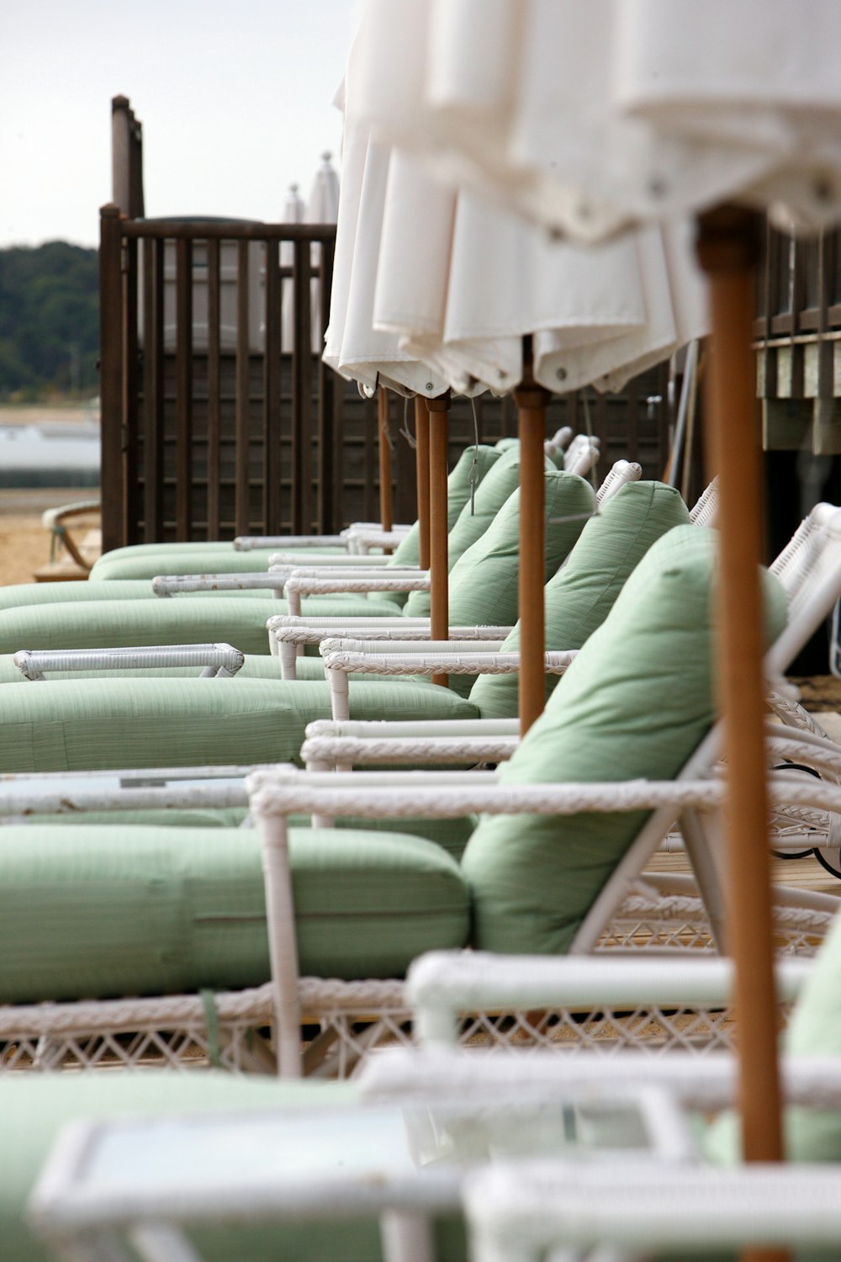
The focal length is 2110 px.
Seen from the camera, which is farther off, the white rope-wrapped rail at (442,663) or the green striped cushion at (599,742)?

the white rope-wrapped rail

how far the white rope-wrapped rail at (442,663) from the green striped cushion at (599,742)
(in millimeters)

approximately 964 mm

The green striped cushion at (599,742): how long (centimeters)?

approximately 80.3 cm

